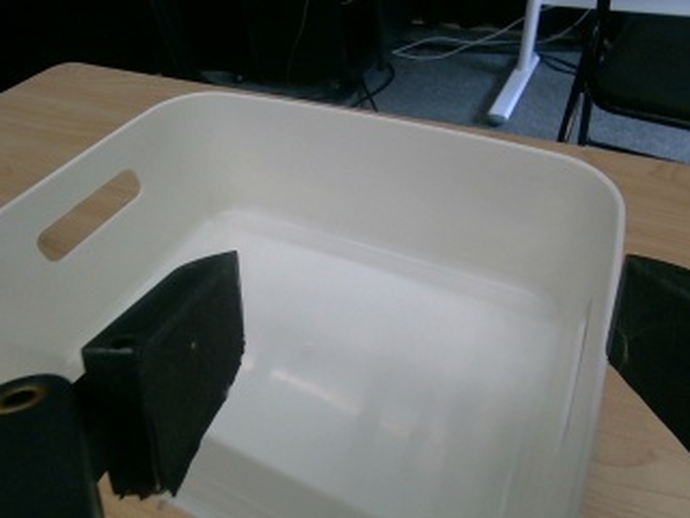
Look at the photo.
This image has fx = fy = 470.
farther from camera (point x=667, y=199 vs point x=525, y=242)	Point x=667, y=199.
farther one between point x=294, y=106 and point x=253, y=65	Point x=253, y=65.
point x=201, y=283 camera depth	3.2 inches.
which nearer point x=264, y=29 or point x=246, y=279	Point x=246, y=279.
